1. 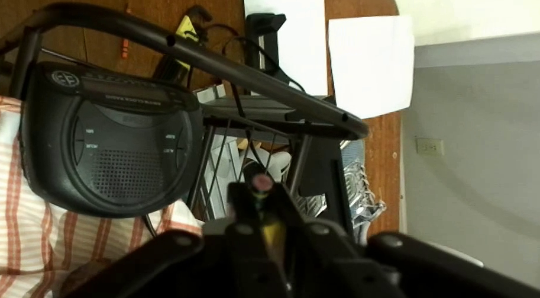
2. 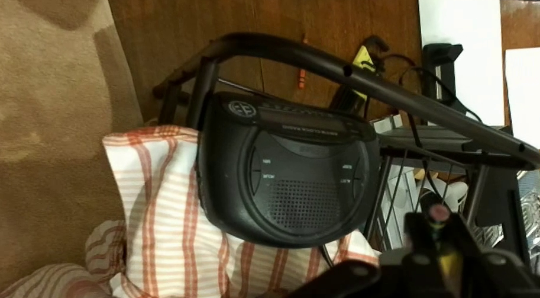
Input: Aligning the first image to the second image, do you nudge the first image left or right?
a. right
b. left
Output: a
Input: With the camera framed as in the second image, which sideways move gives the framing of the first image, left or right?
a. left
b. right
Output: b
